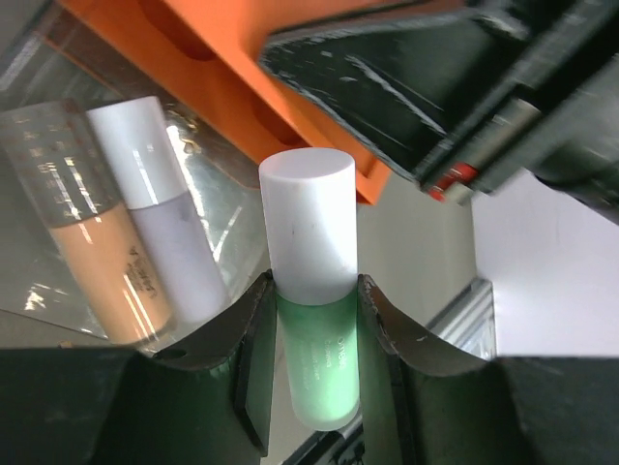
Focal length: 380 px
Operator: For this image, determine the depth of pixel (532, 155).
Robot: Roughly 135 millimeters.
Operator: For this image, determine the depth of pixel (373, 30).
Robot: Roughly 132 millimeters.
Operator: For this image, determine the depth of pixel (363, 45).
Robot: Roughly 137 millimeters.
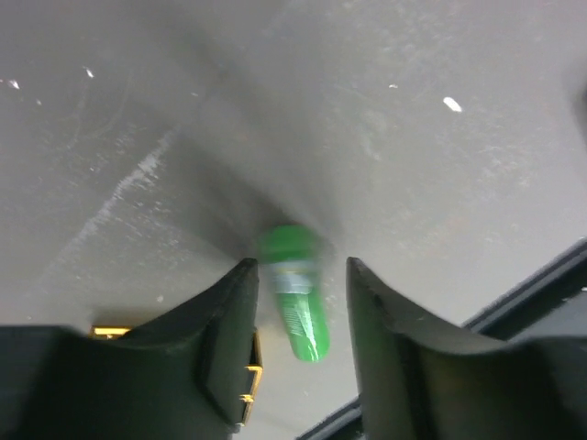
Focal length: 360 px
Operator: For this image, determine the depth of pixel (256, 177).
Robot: Roughly 133 millimeters.
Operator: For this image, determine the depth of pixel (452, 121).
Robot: Roughly 136 millimeters.
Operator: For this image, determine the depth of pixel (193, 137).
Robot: Roughly 121 millimeters.
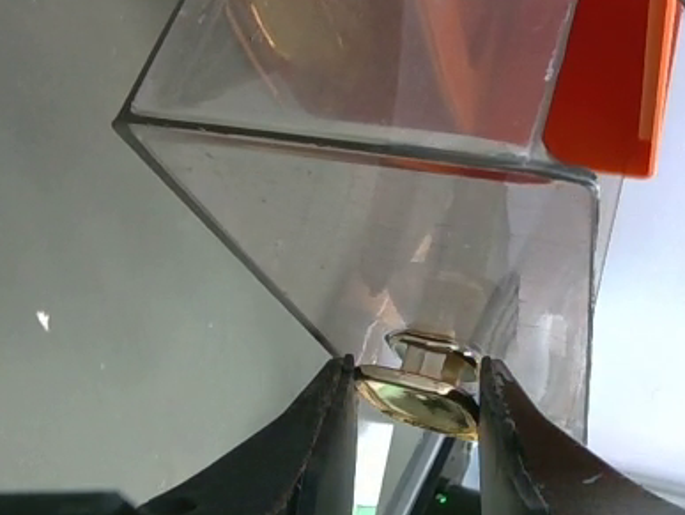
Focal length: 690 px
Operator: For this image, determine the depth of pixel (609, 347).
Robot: Roughly 779 millimeters.
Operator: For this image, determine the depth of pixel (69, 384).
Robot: Roughly 209 millimeters.
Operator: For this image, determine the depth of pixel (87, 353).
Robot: Roughly 214 millimeters.
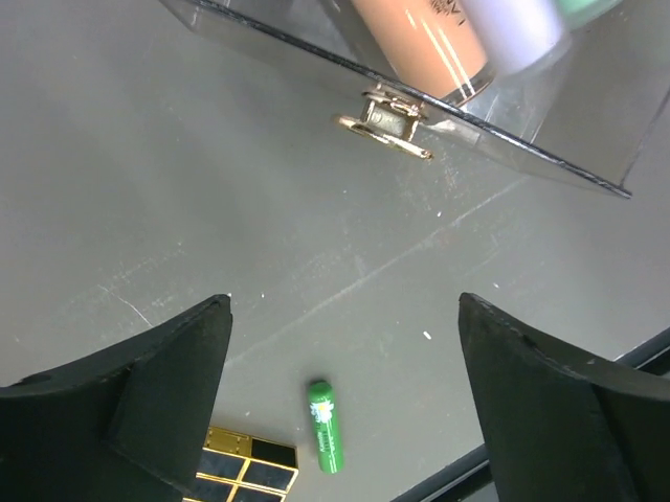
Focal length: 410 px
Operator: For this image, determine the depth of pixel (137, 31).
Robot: Roughly 220 millimeters.
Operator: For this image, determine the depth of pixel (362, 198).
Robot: Roughly 265 millimeters.
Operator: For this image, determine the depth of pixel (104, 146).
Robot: Roughly 233 millimeters.
